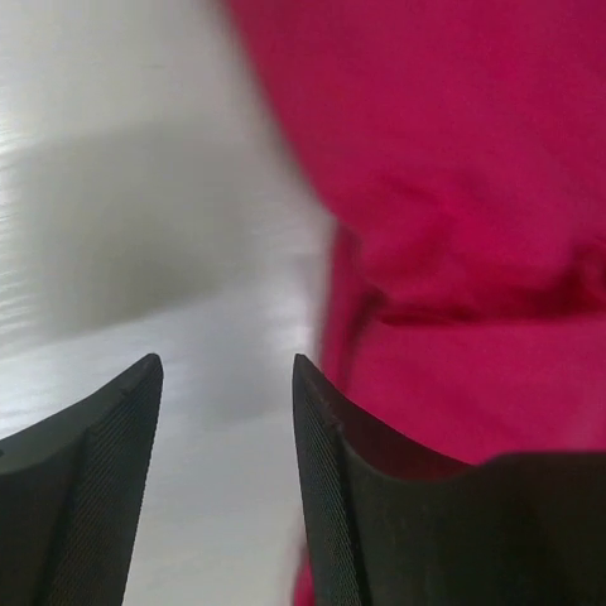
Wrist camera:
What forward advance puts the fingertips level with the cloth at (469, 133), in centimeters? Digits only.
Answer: 6.5
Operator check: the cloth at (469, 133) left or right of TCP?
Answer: right
